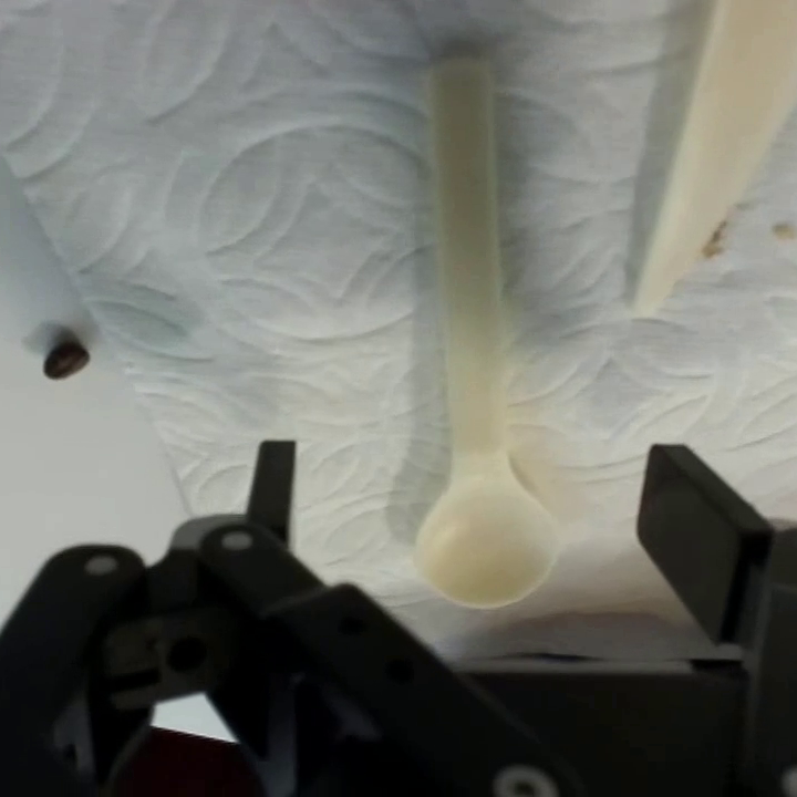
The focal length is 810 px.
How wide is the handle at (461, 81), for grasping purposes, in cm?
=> 1.1 centimeters
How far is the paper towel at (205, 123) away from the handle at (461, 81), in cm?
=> I get 4.0 centimeters.
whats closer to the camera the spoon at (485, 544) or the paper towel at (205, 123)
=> It looks like the paper towel is nearer.
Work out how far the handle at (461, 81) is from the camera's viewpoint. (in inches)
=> Looks like 4.8 inches.
